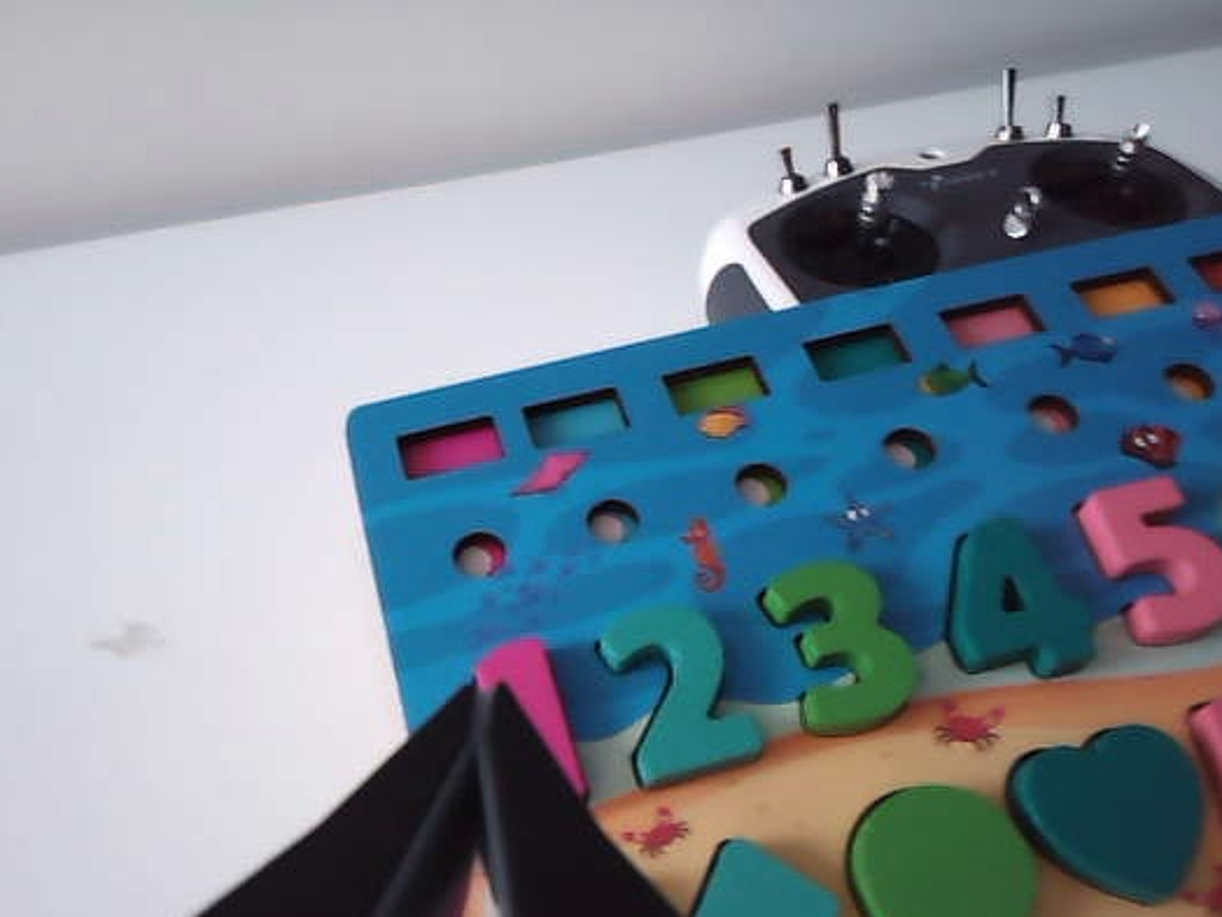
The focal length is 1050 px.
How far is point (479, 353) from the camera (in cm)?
44.9
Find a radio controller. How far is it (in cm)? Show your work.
Position in the image: (964, 218)
Edges: (717, 226), (1145, 134)
Size in pixels = √((1145 − 717)² + (226 − 134)²) = 438 px
Real size ≈ 16.0 cm
Depth = focal length × real size / size in pixels = 1050 × 16.0 / 438 = 38.4 cm
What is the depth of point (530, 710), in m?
0.24
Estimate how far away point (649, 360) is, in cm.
30.5
